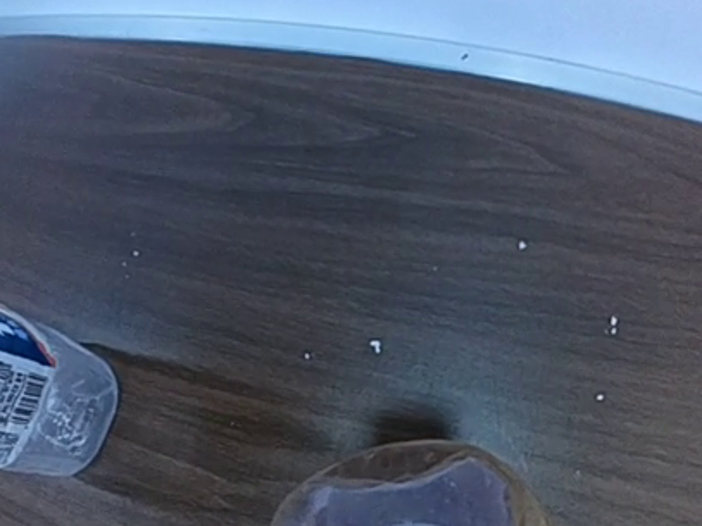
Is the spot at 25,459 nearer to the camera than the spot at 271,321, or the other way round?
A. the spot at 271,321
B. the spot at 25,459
B
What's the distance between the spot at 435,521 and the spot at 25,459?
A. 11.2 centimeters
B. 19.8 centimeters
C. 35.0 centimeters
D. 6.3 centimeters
B
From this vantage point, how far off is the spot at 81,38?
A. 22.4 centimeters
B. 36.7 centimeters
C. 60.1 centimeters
B
